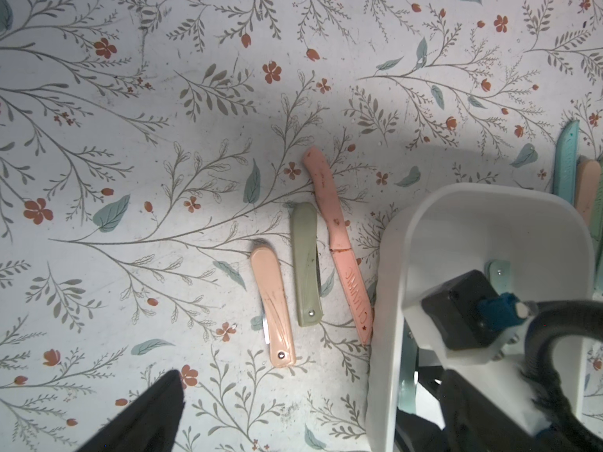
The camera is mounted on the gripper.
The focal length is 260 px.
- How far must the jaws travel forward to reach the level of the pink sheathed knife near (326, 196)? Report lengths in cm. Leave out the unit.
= 15.4
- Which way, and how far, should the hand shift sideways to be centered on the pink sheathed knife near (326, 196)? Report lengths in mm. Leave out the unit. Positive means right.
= 15
